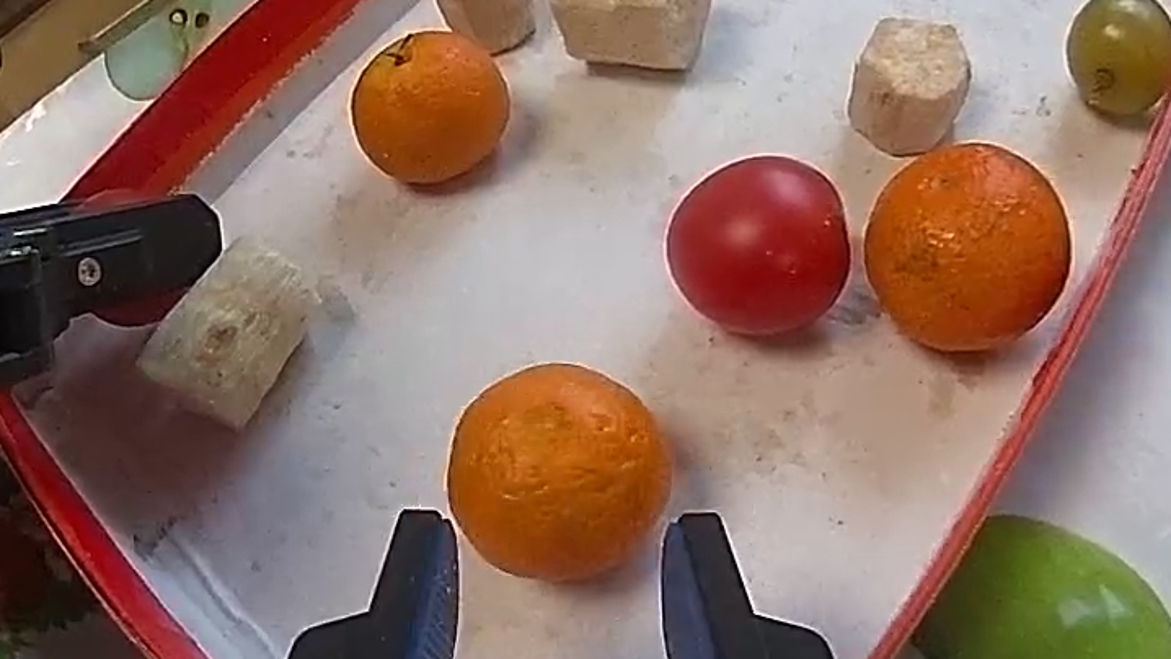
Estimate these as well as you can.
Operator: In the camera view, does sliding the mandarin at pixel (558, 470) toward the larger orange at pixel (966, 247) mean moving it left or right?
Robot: Right.
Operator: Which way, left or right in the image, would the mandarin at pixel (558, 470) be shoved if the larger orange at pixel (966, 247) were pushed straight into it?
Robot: Left.
